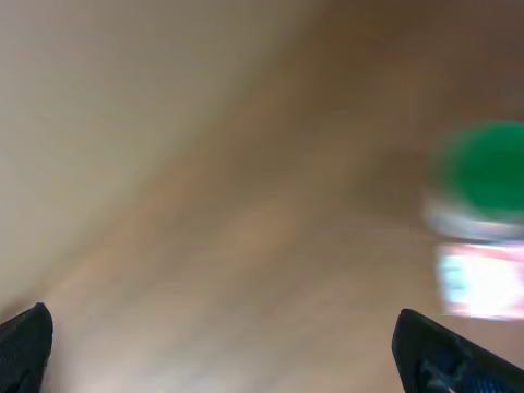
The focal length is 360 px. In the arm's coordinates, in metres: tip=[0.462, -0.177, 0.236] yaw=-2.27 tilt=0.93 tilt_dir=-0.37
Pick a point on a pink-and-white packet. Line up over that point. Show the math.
Pink-and-white packet: pixel (504, 277)
Where the gripper would land: (338, 348)
Offset right in the picture ≈ 0.133 m
Offset up in the picture ≈ 0.050 m
Picture right, in the arm's axes = (cos(yaw), sin(yaw)) = (cos(-2.27), sin(-2.27)) = (-0.644, -0.765)
Picture up, in the arm's axes = (-sin(yaw), cos(yaw)) = (0.765, -0.644)
Move = offset right × picture right + offset up × picture up = 0.133 × (-0.644, -0.765) + 0.050 × (0.765, -0.644) = (-0.047, -0.134) m
New position = tip + move = (0.462, -0.177) + (-0.047, -0.134) = (0.415, -0.311) m
Distance to move = √((-0.047)² + (-0.134)²) = 0.142 m
Lined up before the move (within 0.02 m)? 0.142 ≥ 0.02, so no
